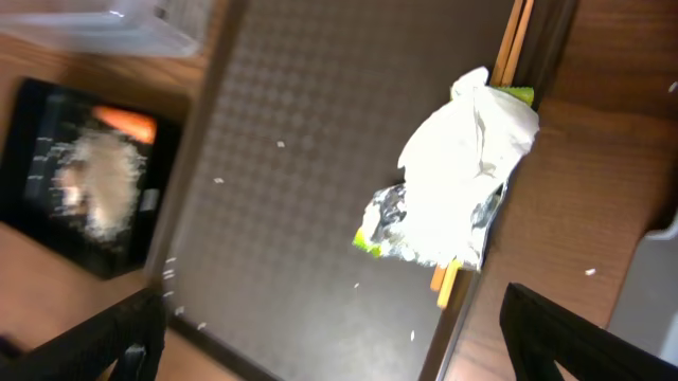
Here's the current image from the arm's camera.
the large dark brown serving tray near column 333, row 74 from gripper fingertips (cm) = 25.2
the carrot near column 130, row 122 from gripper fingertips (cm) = 36.0
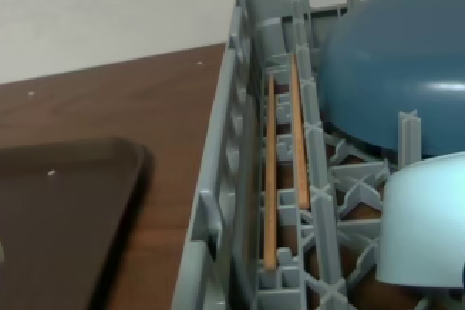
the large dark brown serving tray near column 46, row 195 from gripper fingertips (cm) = 35.3
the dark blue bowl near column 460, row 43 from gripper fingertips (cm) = 25.2
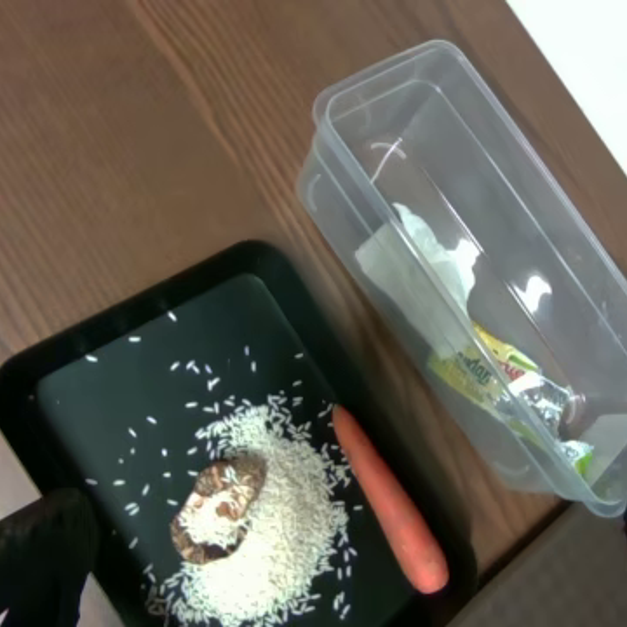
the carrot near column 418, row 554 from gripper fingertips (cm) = 30.0
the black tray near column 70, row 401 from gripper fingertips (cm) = 30.2
